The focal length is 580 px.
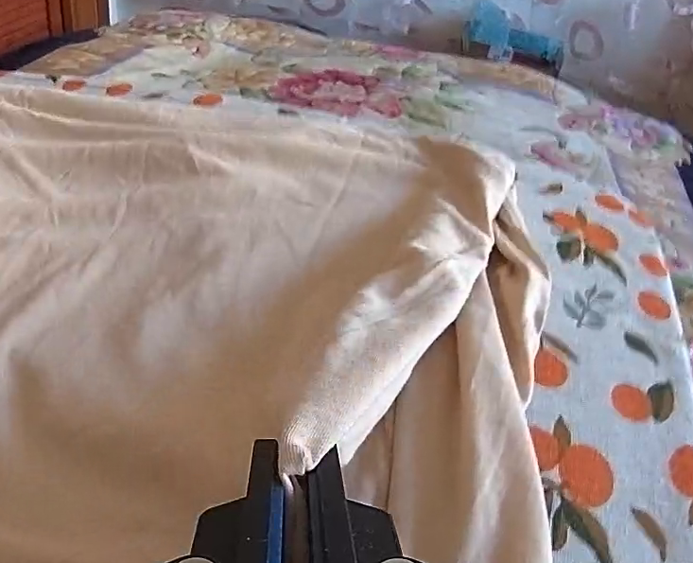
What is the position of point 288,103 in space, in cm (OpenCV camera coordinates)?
(-10.6, -34.1, 108.8)

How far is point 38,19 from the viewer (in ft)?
3.598

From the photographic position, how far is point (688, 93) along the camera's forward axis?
1807 millimetres

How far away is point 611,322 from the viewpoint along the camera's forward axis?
0.986ft

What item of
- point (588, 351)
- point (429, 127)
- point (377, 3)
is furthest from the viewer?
point (377, 3)

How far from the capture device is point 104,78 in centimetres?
107.4

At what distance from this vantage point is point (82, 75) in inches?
42.20

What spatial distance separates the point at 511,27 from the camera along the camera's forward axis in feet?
6.021

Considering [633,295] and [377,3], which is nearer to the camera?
[633,295]

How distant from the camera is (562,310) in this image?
30.3cm

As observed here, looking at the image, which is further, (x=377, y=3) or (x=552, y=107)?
(x=377, y=3)

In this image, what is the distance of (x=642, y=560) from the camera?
19.1 centimetres

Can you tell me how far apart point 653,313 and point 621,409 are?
0.087 metres

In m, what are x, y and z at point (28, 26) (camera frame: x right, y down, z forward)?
(-0.683, -0.576, 1.073)

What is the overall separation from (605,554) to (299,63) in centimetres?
124.2

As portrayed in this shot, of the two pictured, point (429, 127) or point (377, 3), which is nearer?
point (429, 127)

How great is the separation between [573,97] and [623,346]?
1.218 meters

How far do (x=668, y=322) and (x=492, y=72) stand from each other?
3.968 ft

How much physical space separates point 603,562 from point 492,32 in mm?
1924

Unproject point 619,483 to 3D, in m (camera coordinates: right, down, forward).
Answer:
(0.117, 0.083, 0.219)

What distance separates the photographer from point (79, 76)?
107.0cm

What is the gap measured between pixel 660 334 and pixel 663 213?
0.839 m

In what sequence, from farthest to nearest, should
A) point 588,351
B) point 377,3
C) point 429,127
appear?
1. point 377,3
2. point 429,127
3. point 588,351
